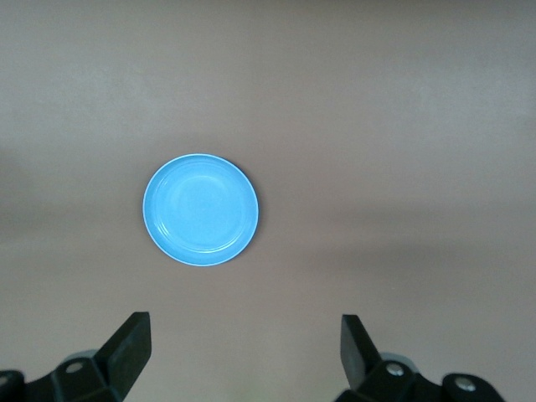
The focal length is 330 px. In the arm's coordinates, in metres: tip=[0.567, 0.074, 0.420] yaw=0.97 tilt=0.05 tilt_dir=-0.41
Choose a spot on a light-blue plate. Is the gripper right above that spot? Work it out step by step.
Light-blue plate: pixel (199, 198)
Spot straight below the gripper: (259, 197)
Error right in the image ≈ -0.105 m
Error up in the image ≈ -0.001 m
Image right, in the arm's axes = (cos(yaw), sin(yaw)) = (cos(0.97), sin(0.97)) = (0.565, 0.825)
Image up, in the arm's axes = (-sin(yaw), cos(yaw)) = (-0.825, 0.565)
Move = error right · image right + error up · image up = -0.105 · (0.565, 0.825) + (-0.001) · (-0.825, 0.565) = (-0.058, -0.087) m
New position = tip + move = (0.567, 0.074) + (-0.058, -0.087) = (0.509, -0.013) m
Length of the move = √((-0.058)² + (-0.087)²) = 0.105 m
Lined up (within 0.02 m)? 0.105 ≥ 0.02, so no
